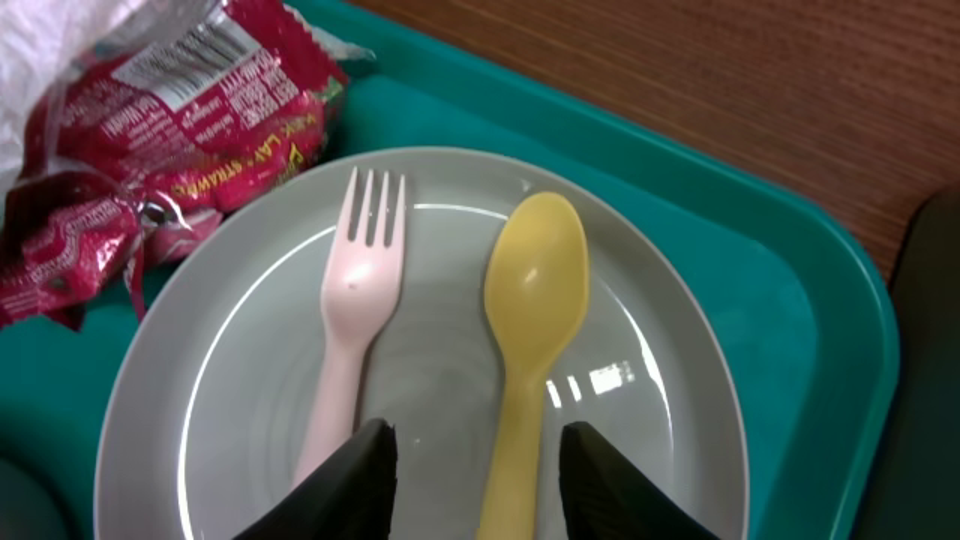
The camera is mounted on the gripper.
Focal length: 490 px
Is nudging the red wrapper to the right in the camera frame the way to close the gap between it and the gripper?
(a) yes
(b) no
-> a
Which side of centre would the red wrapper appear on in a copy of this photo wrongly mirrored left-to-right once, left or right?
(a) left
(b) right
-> b
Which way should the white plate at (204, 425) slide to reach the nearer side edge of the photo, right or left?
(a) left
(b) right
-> a
